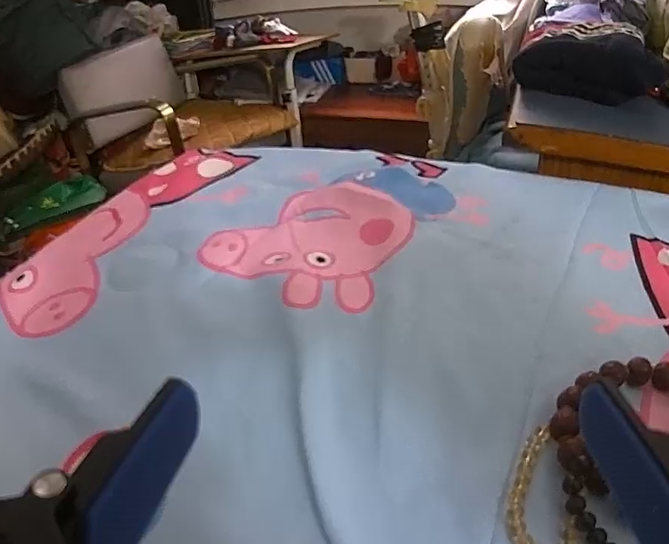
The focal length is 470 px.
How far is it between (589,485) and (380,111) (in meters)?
1.544

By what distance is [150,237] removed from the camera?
393mm

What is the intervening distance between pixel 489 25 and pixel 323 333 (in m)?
1.057

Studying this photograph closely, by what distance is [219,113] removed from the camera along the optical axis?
61.40 inches

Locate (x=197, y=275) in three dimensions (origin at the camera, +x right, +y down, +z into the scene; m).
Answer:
(-0.103, 0.003, 0.341)

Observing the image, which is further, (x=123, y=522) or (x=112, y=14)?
(x=112, y=14)

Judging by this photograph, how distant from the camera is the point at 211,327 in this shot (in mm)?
293

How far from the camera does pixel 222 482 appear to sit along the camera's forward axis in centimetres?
20.6

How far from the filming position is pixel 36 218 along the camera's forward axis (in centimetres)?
114.6

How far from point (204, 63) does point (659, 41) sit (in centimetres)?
150.6

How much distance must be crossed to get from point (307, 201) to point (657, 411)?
0.321 metres

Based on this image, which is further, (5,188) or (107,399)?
(5,188)

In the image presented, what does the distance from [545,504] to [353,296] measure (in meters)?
0.176

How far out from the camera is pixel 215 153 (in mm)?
542

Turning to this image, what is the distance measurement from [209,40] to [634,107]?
1570 mm

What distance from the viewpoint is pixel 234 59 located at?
5.062 ft

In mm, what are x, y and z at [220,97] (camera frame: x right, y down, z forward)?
(-468, -685, 1733)

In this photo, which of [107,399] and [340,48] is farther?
[340,48]

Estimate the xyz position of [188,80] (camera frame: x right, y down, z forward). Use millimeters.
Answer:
(-608, -764, 1718)

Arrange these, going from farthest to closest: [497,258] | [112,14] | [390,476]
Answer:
1. [112,14]
2. [497,258]
3. [390,476]

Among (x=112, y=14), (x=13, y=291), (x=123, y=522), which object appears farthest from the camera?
(x=112, y=14)

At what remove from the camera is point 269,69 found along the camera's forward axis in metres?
1.539

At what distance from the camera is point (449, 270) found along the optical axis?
315 mm
